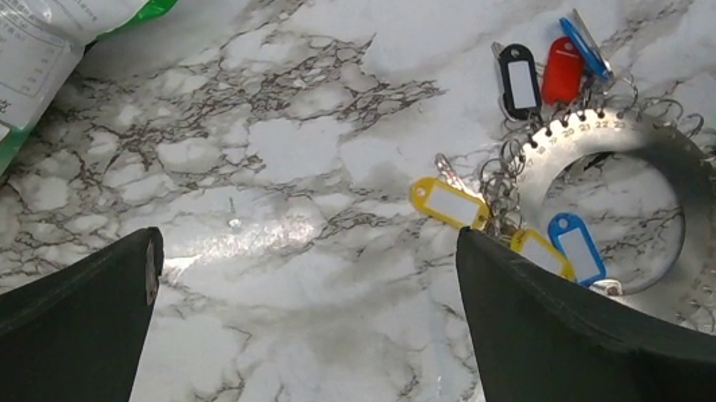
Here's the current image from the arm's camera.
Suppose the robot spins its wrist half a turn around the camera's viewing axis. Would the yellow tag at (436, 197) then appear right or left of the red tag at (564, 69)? right
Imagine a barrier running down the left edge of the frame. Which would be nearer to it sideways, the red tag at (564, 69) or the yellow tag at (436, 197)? the yellow tag
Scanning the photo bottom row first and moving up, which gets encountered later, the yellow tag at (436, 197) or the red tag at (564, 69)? the red tag
